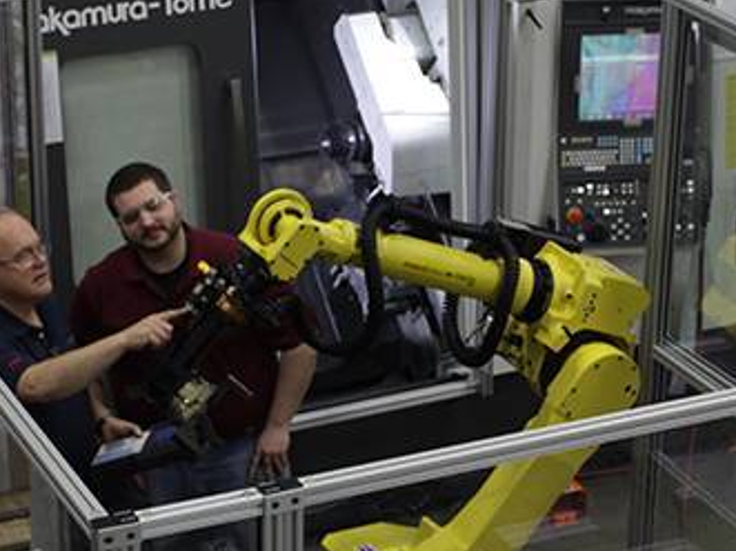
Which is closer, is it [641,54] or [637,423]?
[637,423]

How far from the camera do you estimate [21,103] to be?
5687 mm

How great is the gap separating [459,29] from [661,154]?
0.81 metres

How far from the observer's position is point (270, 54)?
24.7ft

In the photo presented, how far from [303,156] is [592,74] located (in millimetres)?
1209

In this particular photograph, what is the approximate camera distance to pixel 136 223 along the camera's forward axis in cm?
544

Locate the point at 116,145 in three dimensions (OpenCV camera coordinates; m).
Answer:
(-0.71, -0.37, 6.24)

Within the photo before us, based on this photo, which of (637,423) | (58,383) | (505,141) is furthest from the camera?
(505,141)

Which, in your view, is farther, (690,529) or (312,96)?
(312,96)

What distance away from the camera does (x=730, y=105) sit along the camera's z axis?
5.93m

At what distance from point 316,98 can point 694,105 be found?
6.04ft

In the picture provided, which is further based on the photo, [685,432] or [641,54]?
[641,54]

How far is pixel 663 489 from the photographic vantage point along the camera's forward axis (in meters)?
4.62

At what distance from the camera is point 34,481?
12.6 feet

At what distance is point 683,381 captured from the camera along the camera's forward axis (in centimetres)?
603

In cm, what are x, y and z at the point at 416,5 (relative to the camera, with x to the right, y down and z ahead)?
(15, -84, 685)

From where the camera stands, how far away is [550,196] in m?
6.66

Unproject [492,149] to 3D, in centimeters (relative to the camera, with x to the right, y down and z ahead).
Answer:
(37, -37, 657)

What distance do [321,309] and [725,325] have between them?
58.4 inches

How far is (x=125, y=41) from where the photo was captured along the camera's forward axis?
613cm

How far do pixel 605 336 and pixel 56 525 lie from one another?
80.8 inches

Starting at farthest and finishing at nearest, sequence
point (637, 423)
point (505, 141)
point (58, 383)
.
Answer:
point (505, 141)
point (58, 383)
point (637, 423)

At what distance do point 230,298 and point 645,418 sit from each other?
1.54 meters
